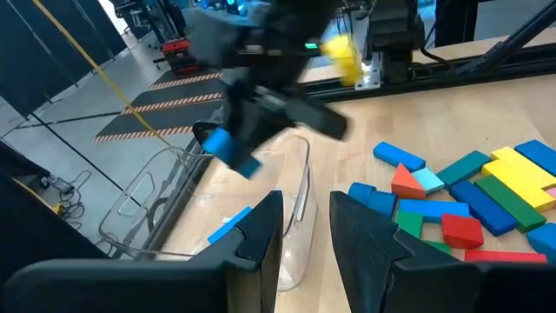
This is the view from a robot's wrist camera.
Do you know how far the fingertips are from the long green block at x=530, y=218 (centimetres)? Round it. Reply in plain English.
The gap from the gripper tips to the long green block at x=530, y=218 is around 31 centimeters.
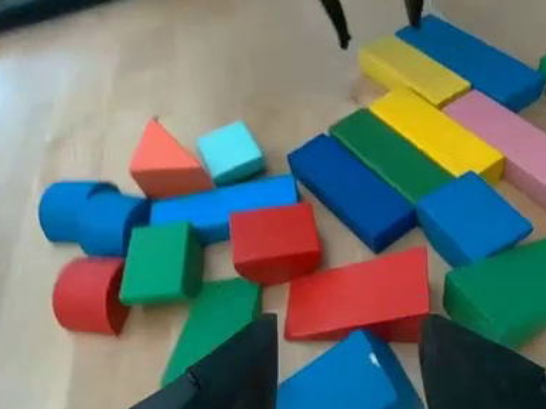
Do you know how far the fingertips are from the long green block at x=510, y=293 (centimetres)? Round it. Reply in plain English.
The gap from the gripper tips to the long green block at x=510, y=293 is around 8 centimeters.
